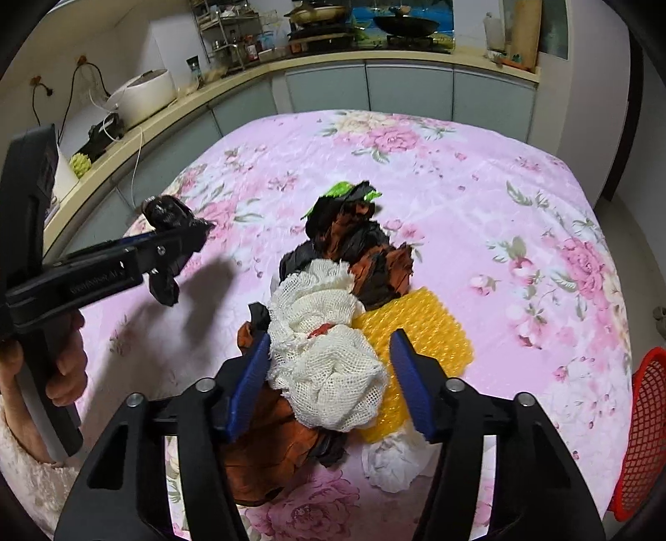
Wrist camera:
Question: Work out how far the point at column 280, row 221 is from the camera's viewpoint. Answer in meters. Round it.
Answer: 0.25

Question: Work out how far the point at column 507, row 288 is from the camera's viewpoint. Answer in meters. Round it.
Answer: 0.17

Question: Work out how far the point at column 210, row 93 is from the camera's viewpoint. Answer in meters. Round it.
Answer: 0.61

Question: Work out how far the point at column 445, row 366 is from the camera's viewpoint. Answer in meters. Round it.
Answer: 0.12

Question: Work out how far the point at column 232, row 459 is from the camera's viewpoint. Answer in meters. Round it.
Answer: 0.09

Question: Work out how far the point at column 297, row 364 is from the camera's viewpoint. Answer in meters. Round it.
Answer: 0.10

